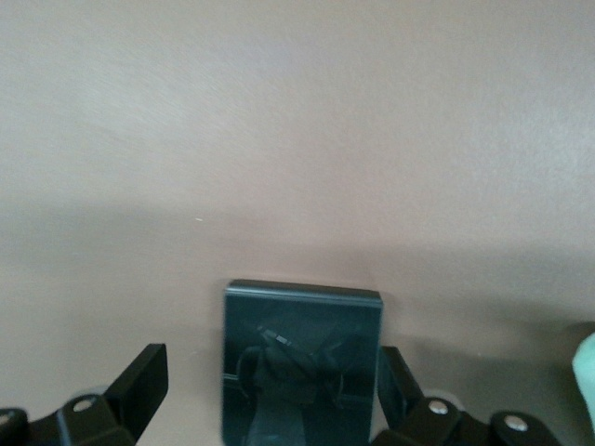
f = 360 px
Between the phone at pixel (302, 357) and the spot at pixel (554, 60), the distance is 17.0 cm.
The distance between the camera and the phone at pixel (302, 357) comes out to 16.5 cm.
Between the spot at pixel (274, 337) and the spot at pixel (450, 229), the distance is 9.5 cm.
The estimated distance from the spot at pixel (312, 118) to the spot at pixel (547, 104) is 10.2 cm.
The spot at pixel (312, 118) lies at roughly 16.5 cm from the camera.
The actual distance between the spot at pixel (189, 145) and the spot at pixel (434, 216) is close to 12.0 cm.
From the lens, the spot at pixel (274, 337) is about 16.5 cm away.
